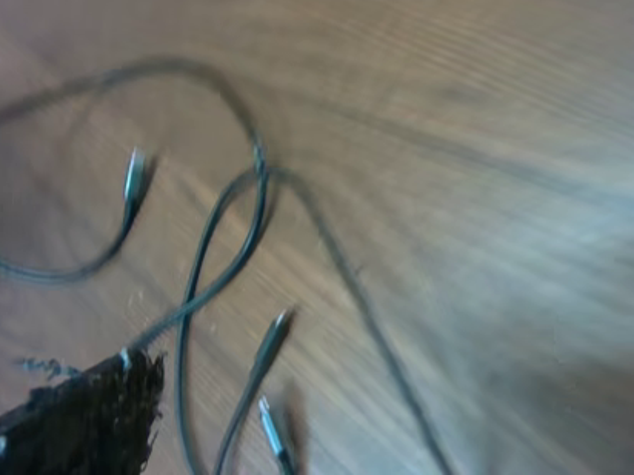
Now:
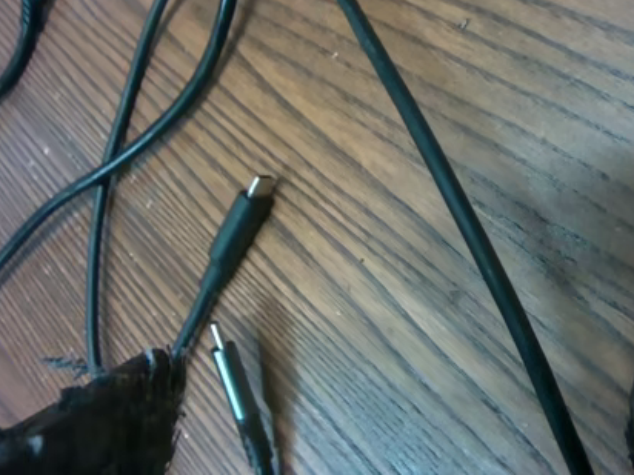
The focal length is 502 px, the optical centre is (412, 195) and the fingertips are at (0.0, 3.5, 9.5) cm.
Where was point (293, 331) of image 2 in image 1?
[305, 401]
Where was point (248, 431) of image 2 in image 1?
[279, 459]
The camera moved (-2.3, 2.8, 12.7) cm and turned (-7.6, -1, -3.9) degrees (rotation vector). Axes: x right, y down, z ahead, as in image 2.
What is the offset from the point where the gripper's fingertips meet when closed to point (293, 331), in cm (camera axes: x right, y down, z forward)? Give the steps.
Same point in image 1: (305, 401)
Lens distortion: small, but the shift is too small to rely on once the turn is undone
Estimated depth ≈ 15.0 cm
Right of the camera = (x - centre x) × depth / focal length = (293 - 412) × 15.0 / 502 = -3.6 cm
Down from the camera = (y - centre y) × depth / focal length = (331 - 195) × 15.0 / 502 = 4.1 cm
From the fingertips = (right, down, depth) - fingertips = (-3.6, 4.1, 15.0) - (0.0, 3.5, 9.5) = (-3.6, 0.6, 5.5) cm
Is that point where the fingertips would close? no
